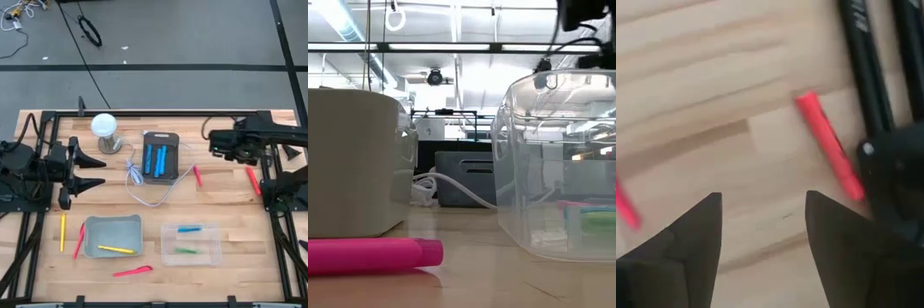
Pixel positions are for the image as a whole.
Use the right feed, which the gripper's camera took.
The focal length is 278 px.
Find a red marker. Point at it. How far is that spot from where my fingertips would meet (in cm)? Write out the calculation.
Where the fingertips would meet: at (766, 203), depth ≈ 10.9 cm
Red marker: at (829, 146), depth ≈ 27.6 cm
Ahead = object depth − fingertip depth = 27.6 − 10.9 = 16.7 cm
Right of the fingertips ≈ 7.9 cm
Down from the fingertips ≈ -2.8 cm
Distance = √(ahead² + right² + down²) = √(16.7² + 7.9² + (-2.8)²) = 18.7 cm
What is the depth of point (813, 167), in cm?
28.9
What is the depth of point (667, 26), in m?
0.261
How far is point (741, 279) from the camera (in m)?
0.294
